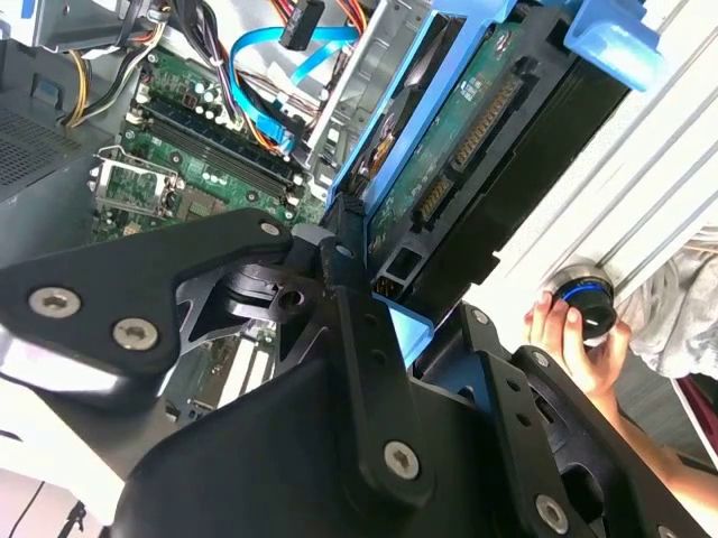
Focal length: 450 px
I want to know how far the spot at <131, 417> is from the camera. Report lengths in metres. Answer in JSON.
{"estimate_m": 0.064}
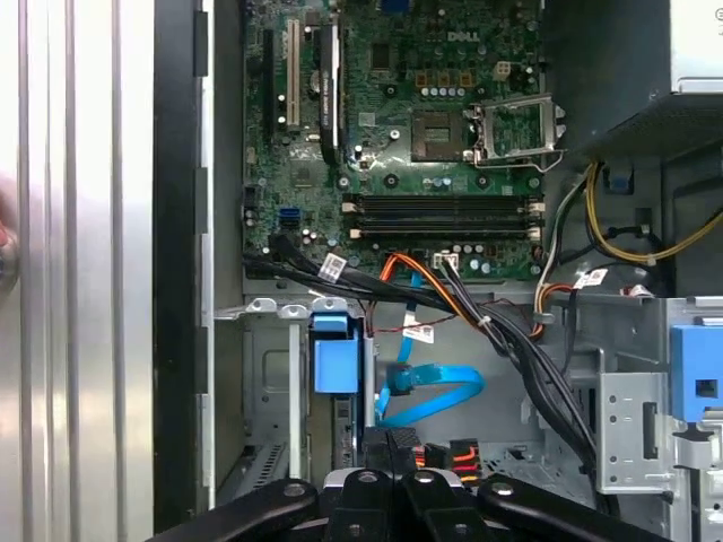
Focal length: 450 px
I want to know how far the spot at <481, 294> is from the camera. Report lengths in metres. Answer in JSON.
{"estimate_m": 0.377}
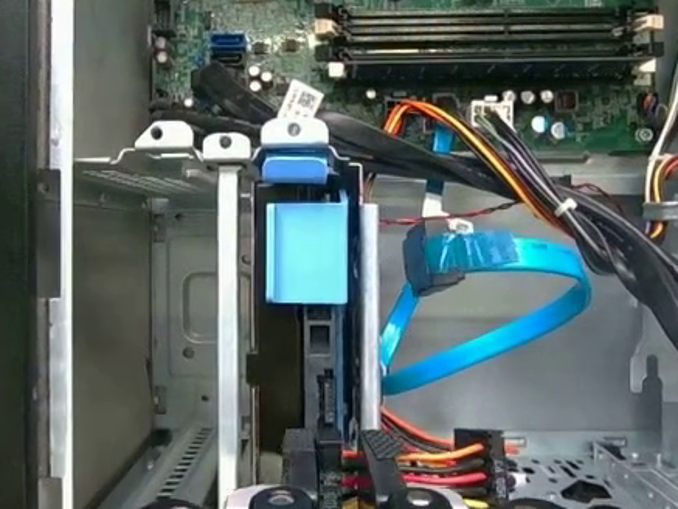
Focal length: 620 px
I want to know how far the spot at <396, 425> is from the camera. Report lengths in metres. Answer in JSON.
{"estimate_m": 0.218}
